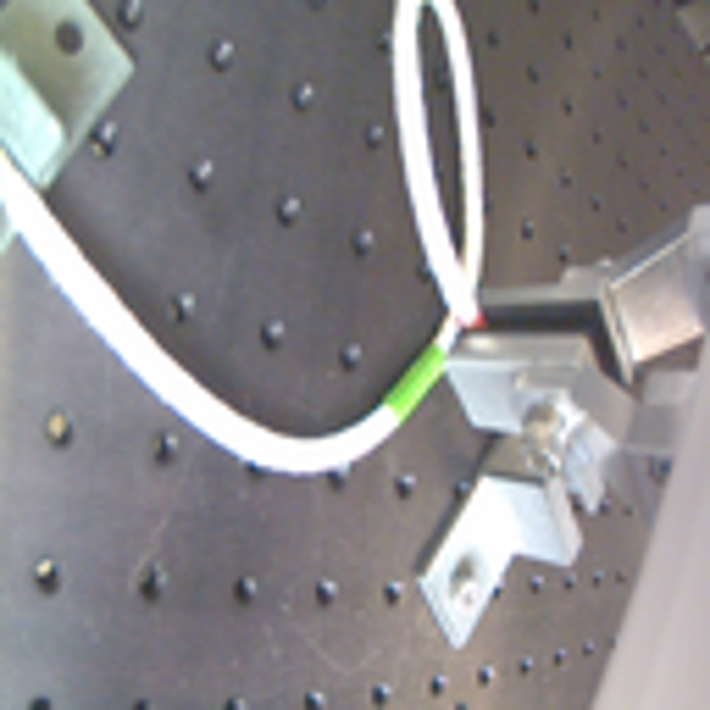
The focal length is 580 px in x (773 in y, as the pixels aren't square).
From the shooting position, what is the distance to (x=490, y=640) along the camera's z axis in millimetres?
198

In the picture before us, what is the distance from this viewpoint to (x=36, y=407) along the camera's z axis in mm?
112

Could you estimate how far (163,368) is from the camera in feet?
0.40

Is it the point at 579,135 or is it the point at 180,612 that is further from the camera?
the point at 579,135

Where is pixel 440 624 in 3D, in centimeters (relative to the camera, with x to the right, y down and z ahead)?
(3.0, 6.7, 18.2)

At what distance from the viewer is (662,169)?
29.0 centimetres

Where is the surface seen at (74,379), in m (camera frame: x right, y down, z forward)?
(-0.060, 0.004, 0.117)

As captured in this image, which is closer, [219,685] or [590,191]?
[219,685]

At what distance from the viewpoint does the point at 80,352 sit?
118mm

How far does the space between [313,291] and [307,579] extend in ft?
0.19

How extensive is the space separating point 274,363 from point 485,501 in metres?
0.09

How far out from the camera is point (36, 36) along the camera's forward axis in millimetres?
109

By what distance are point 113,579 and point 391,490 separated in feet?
0.27

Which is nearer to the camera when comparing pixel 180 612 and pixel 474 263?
pixel 180 612

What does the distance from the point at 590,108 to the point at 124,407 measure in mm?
219

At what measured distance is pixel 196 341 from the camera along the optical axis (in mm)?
135

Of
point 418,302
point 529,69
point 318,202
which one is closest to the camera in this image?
point 318,202

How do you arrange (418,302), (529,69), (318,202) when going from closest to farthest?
(318,202) < (418,302) < (529,69)

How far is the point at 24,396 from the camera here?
11.1 cm

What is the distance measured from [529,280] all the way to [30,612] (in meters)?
0.18

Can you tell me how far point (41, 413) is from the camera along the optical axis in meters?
0.11

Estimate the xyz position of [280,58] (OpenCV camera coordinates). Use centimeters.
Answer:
(-1.9, -6.0, 14.8)

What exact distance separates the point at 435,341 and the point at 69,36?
0.12 meters
